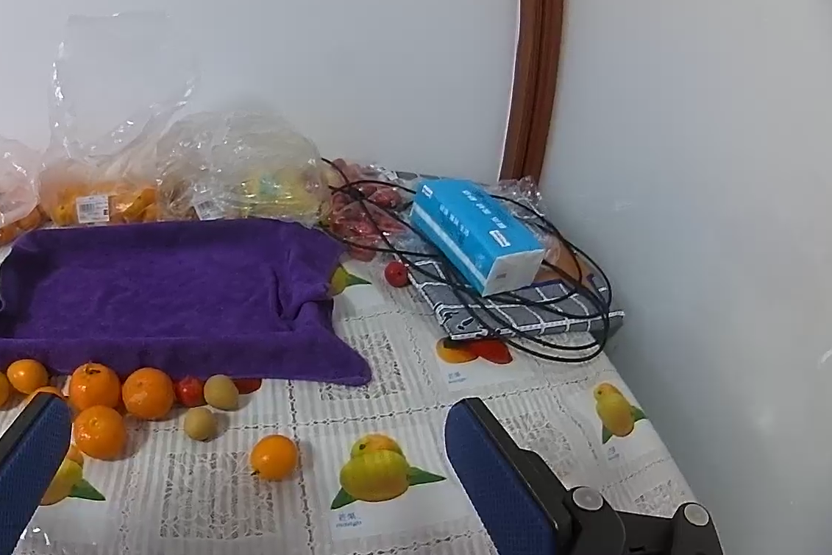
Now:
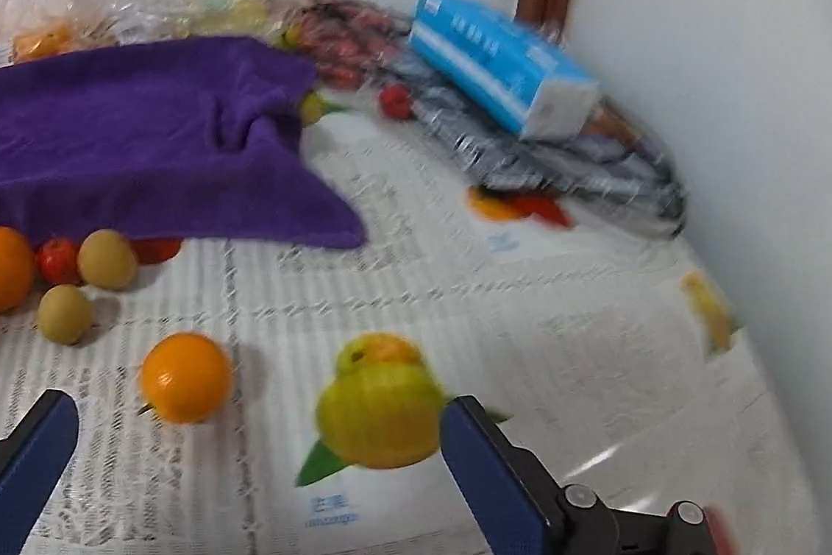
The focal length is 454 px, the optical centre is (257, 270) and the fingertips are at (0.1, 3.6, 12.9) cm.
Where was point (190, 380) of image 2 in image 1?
[277, 458]
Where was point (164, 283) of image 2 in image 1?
[253, 406]
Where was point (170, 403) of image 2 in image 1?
[266, 470]
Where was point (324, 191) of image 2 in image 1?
[347, 351]
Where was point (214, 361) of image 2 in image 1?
[290, 449]
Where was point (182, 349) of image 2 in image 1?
[273, 443]
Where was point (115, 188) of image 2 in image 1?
[222, 349]
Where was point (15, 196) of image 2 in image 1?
[157, 348]
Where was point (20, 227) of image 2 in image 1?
[162, 368]
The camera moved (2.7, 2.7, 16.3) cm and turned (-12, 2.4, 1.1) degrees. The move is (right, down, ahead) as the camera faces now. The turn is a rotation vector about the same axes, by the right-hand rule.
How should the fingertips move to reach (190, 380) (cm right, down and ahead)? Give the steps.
Match in image 1: (277, 458)
Lens distortion: too large to triangulate
Depth ≈ 14.8 cm
Right of the camera ≈ -2.3 cm
Down from the camera ≈ 3.7 cm
From the fingertips = (right, down, depth) - fingertips = (-2.3, 3.7, 14.8) - (0.1, 3.6, 12.9) = (-2.4, 0.1, 1.9) cm
Between the fingers? no
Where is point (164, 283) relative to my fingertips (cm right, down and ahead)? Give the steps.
Match in image 1: (253, 406)
Lens distortion: small
Without the rotation = (253, 406) rotated by (12, -2.4, -1.1) degrees = (236, 307)
Parallax in x = 236 - 164 = 72 px
Pixels from centre = 236 - 257 = -21 px
Depth = (focal length · move right - pixels from centre · move ahead) / parallax = (454 · 2.7 - (-21) · 16.3) / 72 = (1225.8 - (-342.3)) / 72 = 1568.1 / 72 = 21.8 cm
Right of the camera = (x - centre x) · depth / focal length = (164 - 257) · 21.8 / 454 = -4.5 cm
Down from the camera = (y - centre y) · depth / focal length = (283 - 270) · 21.8 / 454 = 0.6 cm
From the fingertips = (right, down, depth) - fingertips = (-4.5, 0.6, 21.8) - (0.1, 3.6, 12.9) = (-4.6, -3.0, 8.9) cm
Between the fingers? no
